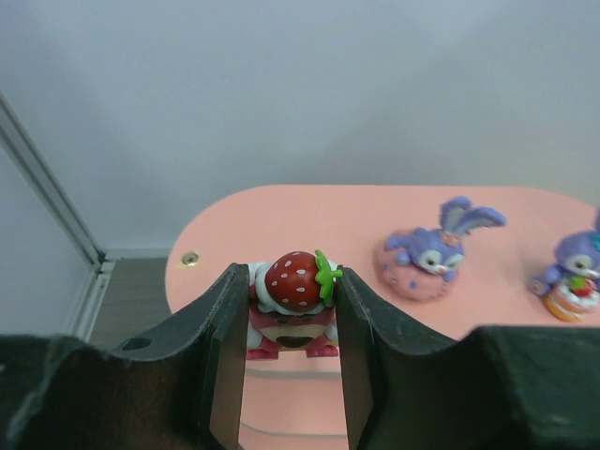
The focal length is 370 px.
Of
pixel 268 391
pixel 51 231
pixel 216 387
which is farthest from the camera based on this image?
pixel 51 231

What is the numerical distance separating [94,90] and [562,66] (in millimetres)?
671

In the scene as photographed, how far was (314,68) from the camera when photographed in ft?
1.676

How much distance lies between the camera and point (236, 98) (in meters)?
0.539

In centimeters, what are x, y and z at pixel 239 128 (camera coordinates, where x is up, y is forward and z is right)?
(15.4, 57.7, -9.6)

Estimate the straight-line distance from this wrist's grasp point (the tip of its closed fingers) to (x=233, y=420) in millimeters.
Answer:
63

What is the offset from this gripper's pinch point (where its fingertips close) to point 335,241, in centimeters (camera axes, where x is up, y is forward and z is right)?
(0.6, 15.7, 3.2)

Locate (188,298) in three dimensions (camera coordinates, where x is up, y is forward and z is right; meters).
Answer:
(-0.053, 0.271, -0.083)

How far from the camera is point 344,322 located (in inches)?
4.22

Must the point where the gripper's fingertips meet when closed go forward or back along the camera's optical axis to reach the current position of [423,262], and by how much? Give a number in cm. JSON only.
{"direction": "forward", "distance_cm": 9.0}

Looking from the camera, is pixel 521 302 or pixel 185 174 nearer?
pixel 521 302

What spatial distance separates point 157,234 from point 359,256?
570 mm

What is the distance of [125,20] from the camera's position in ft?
1.486

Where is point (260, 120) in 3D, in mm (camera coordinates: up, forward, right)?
(164, 567, -63)

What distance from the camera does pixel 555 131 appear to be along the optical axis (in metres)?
0.611

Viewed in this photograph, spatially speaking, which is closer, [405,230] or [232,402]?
[232,402]

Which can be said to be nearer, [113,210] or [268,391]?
[268,391]

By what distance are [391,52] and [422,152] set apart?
189 millimetres

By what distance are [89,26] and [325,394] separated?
20.49 inches

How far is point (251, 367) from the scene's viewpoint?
0.229 m

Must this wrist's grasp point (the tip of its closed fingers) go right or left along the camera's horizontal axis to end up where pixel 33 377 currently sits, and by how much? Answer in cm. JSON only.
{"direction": "left", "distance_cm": 2.0}

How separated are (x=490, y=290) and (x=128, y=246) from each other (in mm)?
709

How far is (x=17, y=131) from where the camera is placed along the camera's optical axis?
542 millimetres

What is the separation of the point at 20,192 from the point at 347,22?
1.810 feet

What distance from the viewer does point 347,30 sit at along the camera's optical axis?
475mm

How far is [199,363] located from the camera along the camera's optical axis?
0.216 feet

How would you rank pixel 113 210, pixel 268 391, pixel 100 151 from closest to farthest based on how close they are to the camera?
pixel 268 391
pixel 100 151
pixel 113 210
